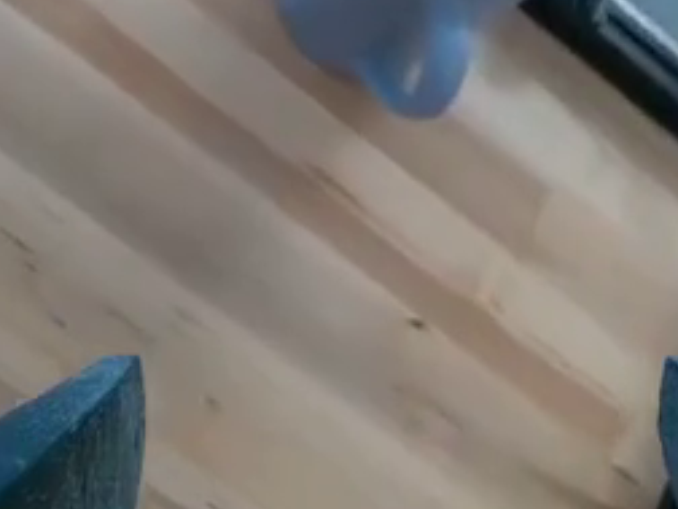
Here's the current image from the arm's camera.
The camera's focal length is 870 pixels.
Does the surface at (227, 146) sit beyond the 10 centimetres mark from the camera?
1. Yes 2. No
1
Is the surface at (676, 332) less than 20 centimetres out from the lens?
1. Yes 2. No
2
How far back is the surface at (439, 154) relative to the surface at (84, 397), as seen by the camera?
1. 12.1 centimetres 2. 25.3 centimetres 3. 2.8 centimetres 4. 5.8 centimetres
2
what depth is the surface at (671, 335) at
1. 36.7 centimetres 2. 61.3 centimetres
1
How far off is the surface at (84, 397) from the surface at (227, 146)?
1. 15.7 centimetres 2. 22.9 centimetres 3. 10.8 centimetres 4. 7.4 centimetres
2
